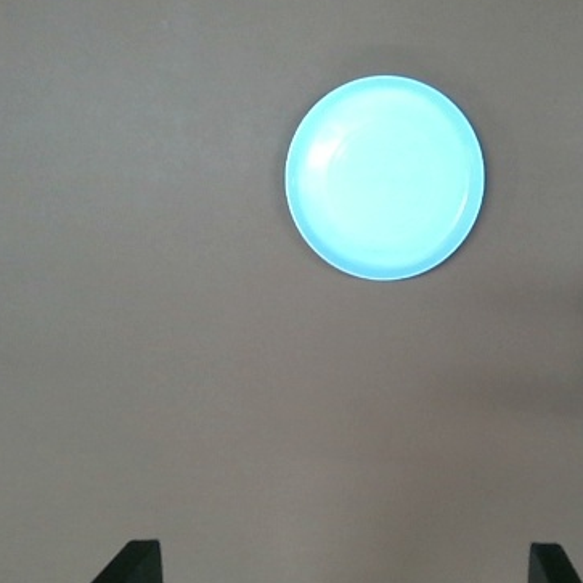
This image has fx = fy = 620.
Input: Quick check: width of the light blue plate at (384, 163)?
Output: 0.185 metres.
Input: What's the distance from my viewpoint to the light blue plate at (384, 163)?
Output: 0.587 metres.
